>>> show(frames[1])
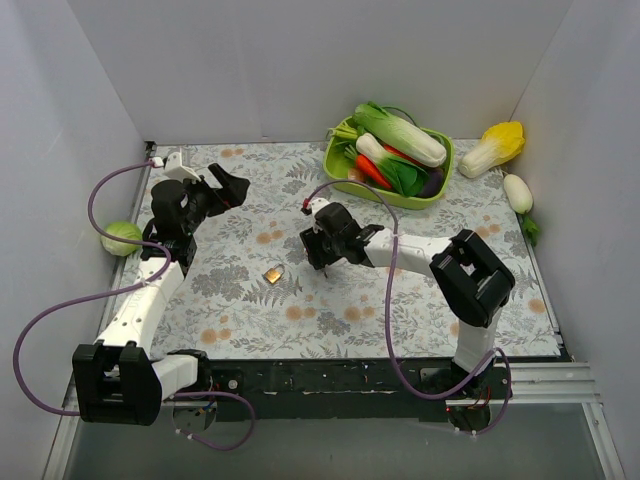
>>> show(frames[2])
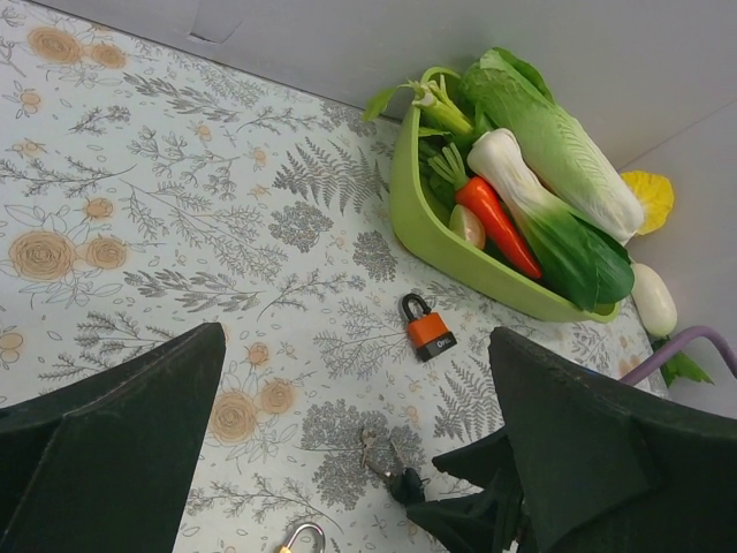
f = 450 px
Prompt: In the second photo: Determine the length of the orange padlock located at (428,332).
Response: 2.9 inches

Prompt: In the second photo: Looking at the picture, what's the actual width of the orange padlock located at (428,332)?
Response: 1.6 inches

